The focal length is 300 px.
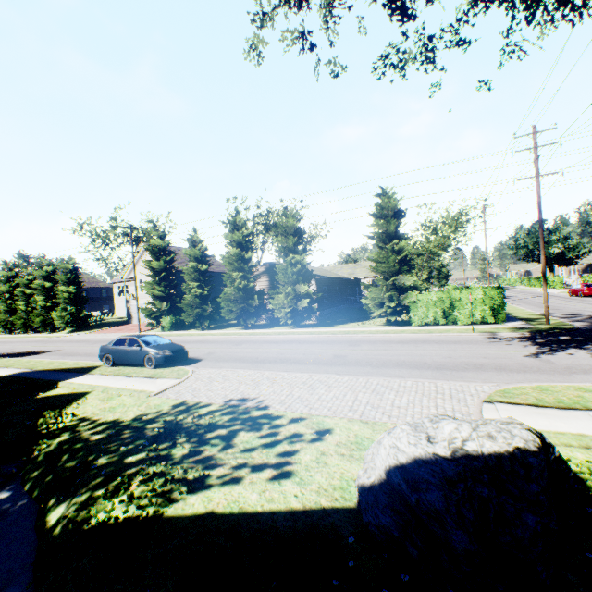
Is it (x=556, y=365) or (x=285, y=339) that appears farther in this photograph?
(x=285, y=339)

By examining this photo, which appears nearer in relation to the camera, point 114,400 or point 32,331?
point 114,400

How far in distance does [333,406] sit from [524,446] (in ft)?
16.0

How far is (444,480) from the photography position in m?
3.65

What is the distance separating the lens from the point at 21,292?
4509 centimetres

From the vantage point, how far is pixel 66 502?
214 inches

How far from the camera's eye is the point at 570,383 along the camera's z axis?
8344 mm

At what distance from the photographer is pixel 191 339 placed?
2462cm

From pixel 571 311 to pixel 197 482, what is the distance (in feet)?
98.5

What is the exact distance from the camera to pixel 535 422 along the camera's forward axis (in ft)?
20.8

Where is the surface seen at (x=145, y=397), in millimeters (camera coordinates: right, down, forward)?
(-5288, 3564, 10414)

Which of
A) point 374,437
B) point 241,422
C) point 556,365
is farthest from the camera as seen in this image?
point 556,365

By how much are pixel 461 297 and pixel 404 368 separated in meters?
11.8

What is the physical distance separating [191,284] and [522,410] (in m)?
28.6

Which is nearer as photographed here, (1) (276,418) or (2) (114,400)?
(1) (276,418)

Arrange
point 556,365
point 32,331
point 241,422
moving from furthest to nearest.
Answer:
point 32,331, point 556,365, point 241,422

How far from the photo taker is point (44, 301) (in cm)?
4338

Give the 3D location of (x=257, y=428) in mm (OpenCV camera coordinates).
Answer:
(-947, 3276, 7305)

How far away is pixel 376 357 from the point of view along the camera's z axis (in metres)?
13.5

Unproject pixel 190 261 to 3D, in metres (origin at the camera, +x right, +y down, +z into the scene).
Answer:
(-11.27, -3.69, 31.50)

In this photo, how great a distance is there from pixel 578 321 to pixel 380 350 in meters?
14.2

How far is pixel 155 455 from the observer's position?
6406 millimetres

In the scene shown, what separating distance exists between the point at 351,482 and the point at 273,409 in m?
3.75
